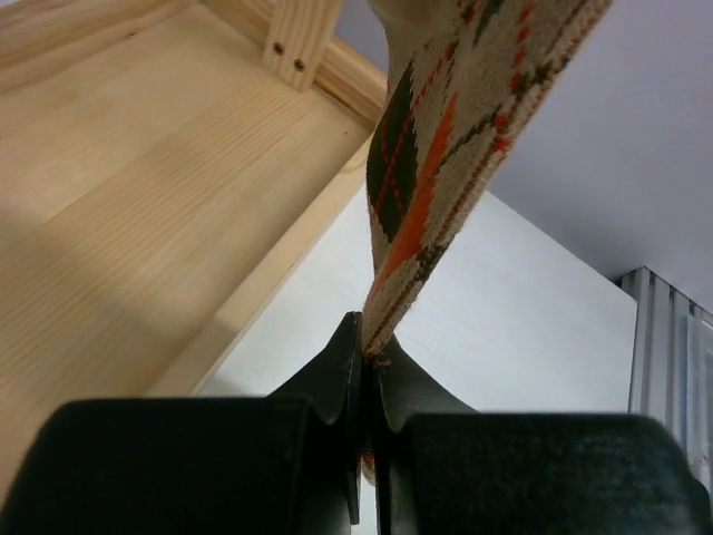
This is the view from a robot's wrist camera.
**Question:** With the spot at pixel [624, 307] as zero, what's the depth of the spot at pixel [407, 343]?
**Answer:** about -4.8 in

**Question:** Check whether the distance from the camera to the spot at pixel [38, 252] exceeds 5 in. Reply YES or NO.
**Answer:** YES

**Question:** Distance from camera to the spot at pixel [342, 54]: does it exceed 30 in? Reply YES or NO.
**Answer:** NO

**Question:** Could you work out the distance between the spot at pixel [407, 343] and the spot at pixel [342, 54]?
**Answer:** about 9.8 in

